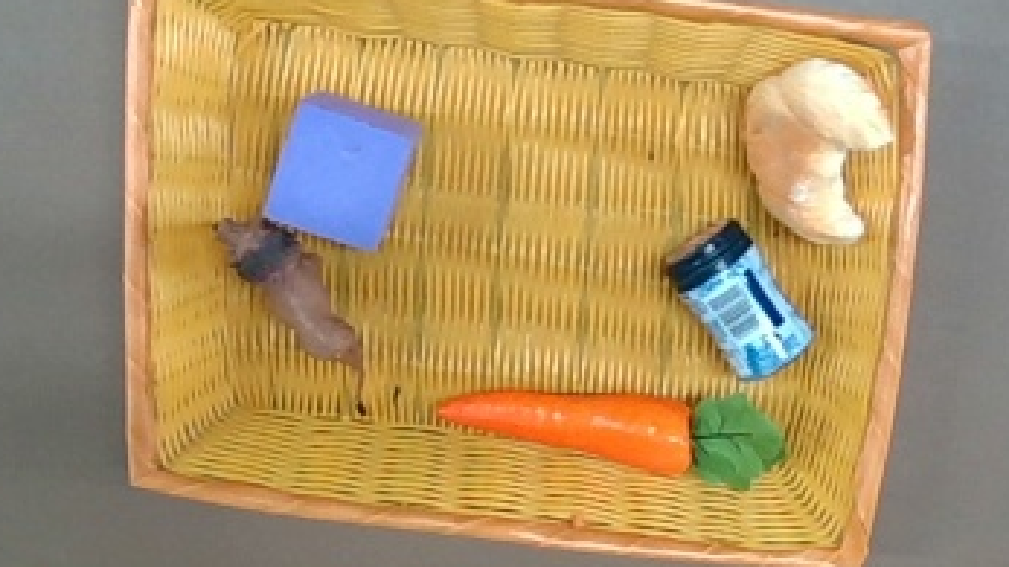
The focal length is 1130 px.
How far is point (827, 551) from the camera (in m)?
0.601
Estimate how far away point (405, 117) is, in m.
0.608
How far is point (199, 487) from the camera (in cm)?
59.0
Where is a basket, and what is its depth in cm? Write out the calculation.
Location: (577, 109)
Opposite edges: (127, 214), (909, 304)
Apparent size = √((909 − 127)² + (304 − 214)²) = 787 px
Physical size ≈ 39.6 cm
Distance = focal length × physical size ÷ apparent size = 1130 × 39.6 ÷ 787 = 56.9 cm
